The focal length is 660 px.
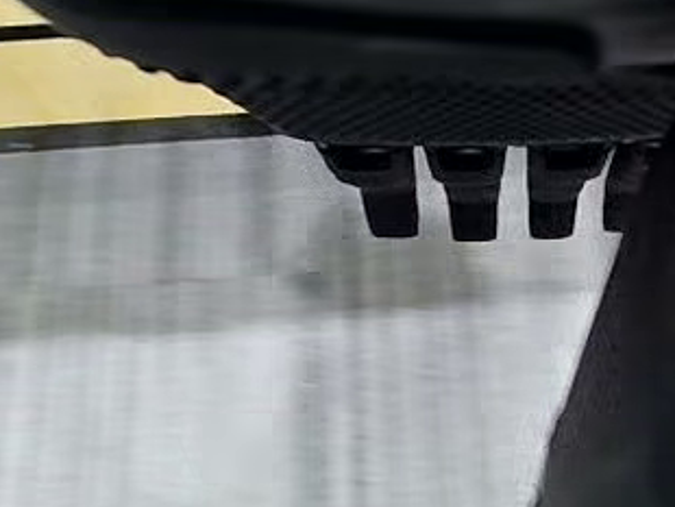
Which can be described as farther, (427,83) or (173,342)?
(173,342)

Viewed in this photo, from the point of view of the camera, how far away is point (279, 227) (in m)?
0.717

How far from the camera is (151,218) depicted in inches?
29.39

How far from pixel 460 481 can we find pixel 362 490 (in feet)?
0.287

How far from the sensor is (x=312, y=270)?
2.262 feet

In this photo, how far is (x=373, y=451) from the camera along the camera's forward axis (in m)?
0.599

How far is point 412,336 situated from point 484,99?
0.592 metres

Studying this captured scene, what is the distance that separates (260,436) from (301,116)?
590 millimetres

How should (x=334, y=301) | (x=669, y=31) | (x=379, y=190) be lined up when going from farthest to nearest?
(x=334, y=301)
(x=379, y=190)
(x=669, y=31)

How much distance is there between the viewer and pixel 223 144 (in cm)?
77.4

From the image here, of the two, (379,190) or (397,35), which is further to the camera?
(379,190)

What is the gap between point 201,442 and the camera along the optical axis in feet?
2.079

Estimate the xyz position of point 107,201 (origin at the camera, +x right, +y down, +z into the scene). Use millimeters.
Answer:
(-220, -48, 764)

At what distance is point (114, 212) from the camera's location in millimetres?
757

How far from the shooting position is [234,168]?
75.8cm

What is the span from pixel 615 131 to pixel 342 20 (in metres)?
0.027

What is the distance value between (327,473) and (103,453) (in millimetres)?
198

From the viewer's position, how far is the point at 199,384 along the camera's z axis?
0.659m

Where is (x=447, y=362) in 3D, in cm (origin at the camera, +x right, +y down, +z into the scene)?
(10.2, 10.3, 62.1)

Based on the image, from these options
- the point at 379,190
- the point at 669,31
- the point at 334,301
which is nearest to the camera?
the point at 669,31

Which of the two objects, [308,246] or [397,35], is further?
[308,246]

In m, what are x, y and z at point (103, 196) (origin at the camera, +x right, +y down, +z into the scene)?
(-0.225, -0.052, 0.767)

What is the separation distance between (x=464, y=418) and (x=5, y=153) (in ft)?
1.807
